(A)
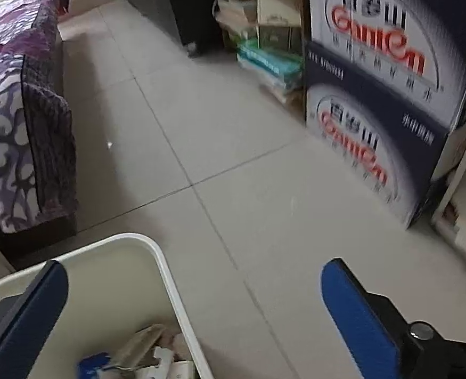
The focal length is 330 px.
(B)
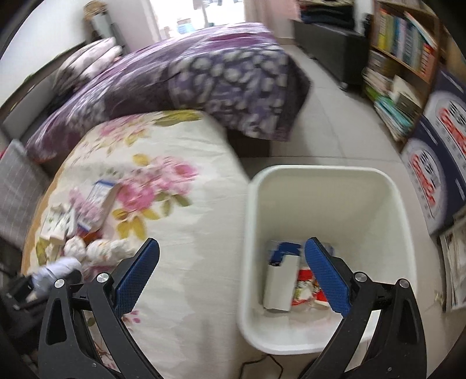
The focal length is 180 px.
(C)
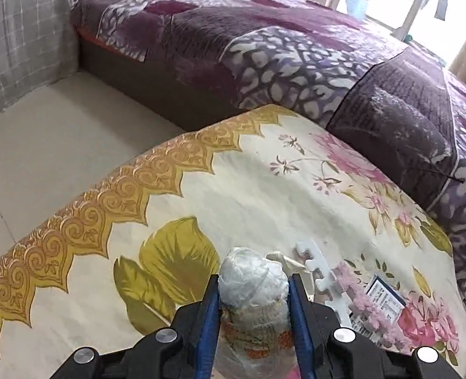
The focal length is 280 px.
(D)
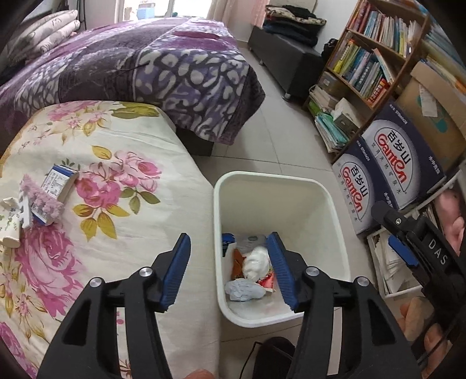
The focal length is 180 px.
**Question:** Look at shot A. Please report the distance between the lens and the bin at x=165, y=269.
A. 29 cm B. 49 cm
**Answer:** A

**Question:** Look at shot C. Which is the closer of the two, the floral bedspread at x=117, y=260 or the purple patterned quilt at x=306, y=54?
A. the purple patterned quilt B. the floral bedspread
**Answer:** B

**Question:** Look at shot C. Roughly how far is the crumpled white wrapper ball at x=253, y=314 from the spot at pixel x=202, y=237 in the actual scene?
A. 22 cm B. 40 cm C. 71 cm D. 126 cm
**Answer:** A

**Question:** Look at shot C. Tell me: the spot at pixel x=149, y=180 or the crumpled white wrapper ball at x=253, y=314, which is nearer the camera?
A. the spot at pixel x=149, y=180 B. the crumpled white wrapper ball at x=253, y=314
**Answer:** B

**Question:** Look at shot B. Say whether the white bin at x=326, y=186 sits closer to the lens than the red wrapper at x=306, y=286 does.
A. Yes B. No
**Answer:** A

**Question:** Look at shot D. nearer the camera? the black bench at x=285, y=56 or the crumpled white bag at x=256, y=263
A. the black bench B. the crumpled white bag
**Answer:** B

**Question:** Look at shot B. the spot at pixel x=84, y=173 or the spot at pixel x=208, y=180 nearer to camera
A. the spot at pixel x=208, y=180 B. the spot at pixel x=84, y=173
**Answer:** A

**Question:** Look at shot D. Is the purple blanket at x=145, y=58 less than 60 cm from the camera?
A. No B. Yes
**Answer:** B

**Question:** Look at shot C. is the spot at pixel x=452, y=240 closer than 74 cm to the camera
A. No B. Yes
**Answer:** B

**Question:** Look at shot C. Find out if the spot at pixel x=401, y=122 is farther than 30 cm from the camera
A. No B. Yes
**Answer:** B

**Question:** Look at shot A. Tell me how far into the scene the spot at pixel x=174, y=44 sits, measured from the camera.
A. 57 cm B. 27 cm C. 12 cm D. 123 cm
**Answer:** D

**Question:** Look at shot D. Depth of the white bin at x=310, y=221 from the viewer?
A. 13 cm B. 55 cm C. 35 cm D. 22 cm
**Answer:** C

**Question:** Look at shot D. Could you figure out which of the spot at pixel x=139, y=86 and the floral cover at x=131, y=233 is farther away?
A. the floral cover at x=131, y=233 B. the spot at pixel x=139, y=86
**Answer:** B

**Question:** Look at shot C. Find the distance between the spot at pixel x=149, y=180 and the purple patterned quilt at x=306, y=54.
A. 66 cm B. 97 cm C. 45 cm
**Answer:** C

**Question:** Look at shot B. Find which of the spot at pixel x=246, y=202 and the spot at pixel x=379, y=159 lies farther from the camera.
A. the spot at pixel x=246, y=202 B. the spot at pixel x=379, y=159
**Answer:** B

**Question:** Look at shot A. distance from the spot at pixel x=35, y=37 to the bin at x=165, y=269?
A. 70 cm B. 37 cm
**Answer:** A

